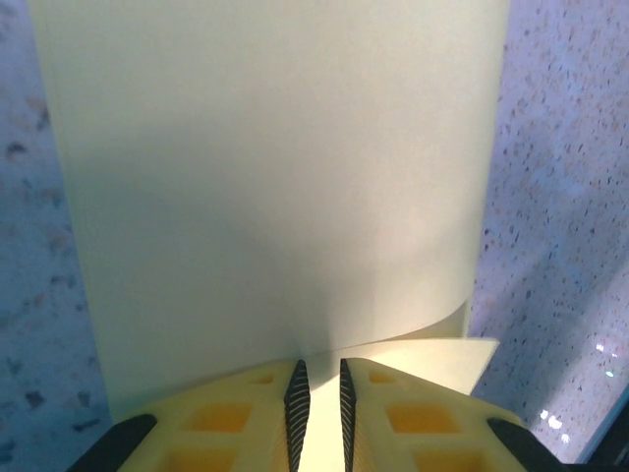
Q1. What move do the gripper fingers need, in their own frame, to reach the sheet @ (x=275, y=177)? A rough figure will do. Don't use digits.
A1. Left by one centimetre, up by five centimetres, forward by one centimetre.

